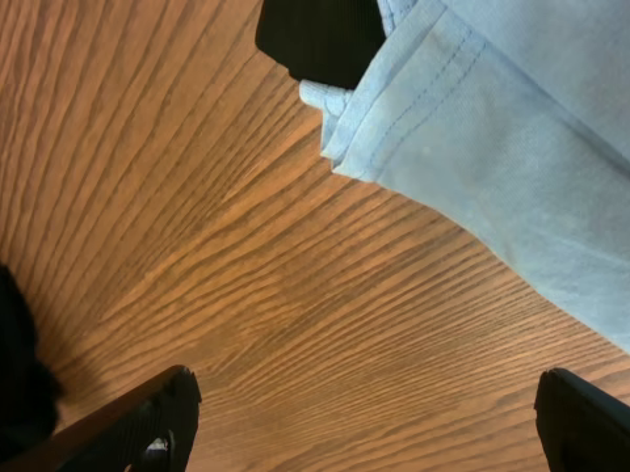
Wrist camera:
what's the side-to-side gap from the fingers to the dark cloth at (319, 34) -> left: 1.5 centimetres
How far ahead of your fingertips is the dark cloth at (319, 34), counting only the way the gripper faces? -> 7.2 centimetres
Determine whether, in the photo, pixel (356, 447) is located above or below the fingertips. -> below
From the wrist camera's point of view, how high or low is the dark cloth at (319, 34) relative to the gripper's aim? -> up: 7.3 centimetres
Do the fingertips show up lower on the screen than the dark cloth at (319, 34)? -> yes
